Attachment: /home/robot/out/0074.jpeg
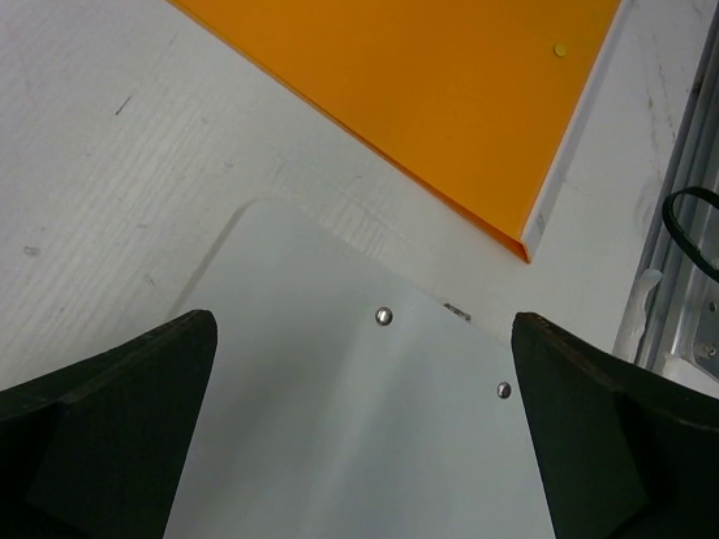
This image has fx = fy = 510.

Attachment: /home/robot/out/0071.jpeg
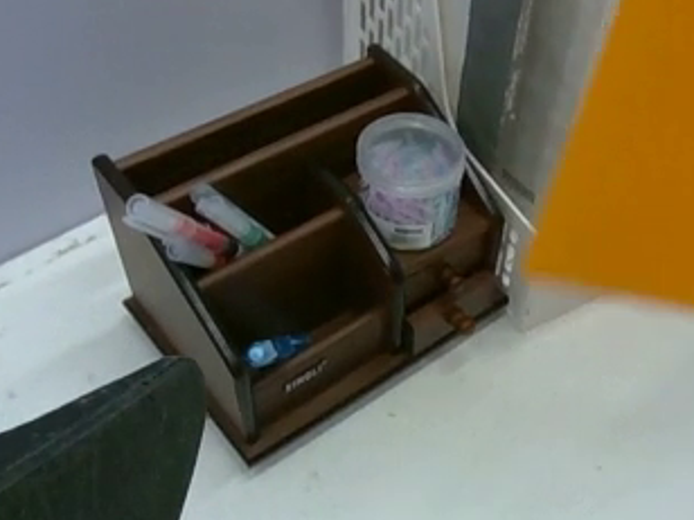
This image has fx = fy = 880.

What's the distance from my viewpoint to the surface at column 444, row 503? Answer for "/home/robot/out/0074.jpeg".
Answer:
Roughly 22.6 centimetres from the viewpoint.
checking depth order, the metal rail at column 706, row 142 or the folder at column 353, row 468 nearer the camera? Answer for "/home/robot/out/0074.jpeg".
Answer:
The nearer one is the folder.
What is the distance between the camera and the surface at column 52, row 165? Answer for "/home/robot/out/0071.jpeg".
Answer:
Maybe 59.9 centimetres.
